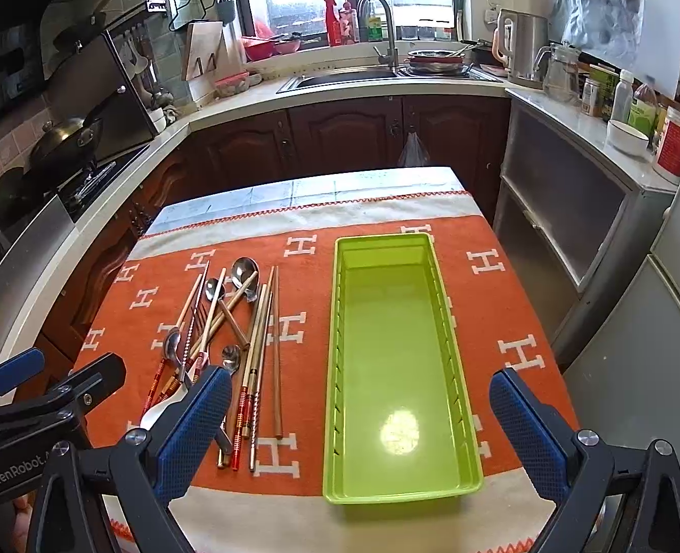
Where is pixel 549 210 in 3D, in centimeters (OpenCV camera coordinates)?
(57.4, -18.8, 71.0)

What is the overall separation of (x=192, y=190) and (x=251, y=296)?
30.03 inches

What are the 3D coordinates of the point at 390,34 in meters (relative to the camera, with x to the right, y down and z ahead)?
(0.195, -1.036, 1.030)

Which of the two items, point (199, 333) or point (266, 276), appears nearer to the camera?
point (199, 333)

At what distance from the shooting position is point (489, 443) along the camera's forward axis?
0.23m

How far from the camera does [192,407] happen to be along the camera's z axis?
3.38 inches

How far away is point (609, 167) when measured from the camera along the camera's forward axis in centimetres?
42.5

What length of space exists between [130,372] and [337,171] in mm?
910

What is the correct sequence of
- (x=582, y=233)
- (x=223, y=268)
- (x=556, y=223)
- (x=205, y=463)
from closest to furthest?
(x=205, y=463) → (x=223, y=268) → (x=582, y=233) → (x=556, y=223)

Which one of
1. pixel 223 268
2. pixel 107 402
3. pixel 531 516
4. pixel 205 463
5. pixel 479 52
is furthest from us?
pixel 479 52

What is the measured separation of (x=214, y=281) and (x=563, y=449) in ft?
1.47

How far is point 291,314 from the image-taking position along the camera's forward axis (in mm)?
376

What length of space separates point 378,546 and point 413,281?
0.30 m

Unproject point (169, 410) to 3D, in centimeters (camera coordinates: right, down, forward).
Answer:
(-5.5, 4.2, 8.2)

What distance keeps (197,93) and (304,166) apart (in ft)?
1.89

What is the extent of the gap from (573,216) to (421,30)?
117.8 cm

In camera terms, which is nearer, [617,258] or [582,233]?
[617,258]

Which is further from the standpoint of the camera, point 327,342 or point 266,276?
point 266,276

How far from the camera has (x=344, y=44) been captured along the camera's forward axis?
1.17m

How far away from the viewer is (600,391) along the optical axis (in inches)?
20.00

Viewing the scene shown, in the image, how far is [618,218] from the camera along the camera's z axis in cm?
43.2

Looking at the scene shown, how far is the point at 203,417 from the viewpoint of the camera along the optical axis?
8.9 centimetres

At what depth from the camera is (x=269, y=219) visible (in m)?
0.53
